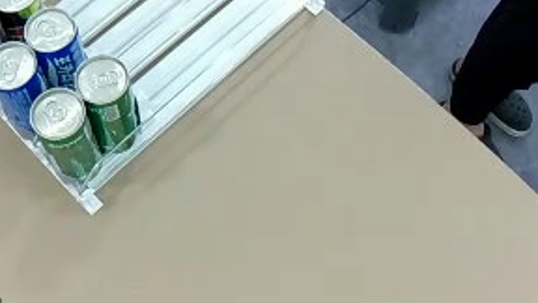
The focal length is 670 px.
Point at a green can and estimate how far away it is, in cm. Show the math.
Location: (103, 79)
Edge pixels: (89, 109), (134, 96)
Span in pixels = sqrt((134 - 89)**2 + (109 - 96)**2) = 47 px
True span ~ 4.5 cm
Distance = focal length * true span / span in pixels = 670 * 4.5 / 47 = 64.1 cm
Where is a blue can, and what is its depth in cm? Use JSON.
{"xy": [12, 68], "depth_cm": 62.4}
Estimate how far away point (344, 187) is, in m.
0.71
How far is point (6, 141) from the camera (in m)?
0.75
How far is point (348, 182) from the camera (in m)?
0.72
